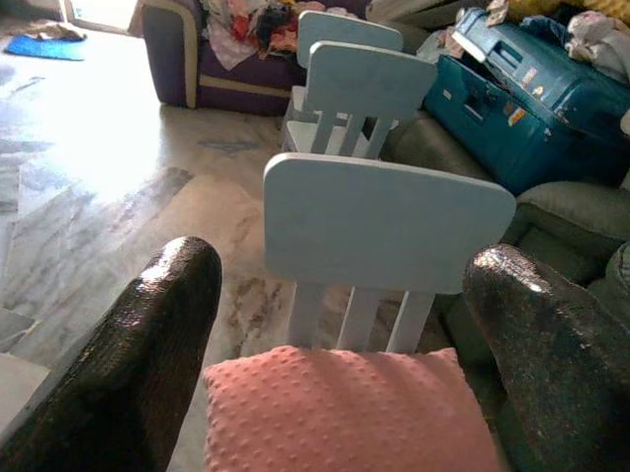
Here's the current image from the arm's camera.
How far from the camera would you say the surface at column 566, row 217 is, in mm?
779
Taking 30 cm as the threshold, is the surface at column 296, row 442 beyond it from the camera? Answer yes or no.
Yes
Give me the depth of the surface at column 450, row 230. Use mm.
595
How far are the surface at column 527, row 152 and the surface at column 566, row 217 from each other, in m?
0.212
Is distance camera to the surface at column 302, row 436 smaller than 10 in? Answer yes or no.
No
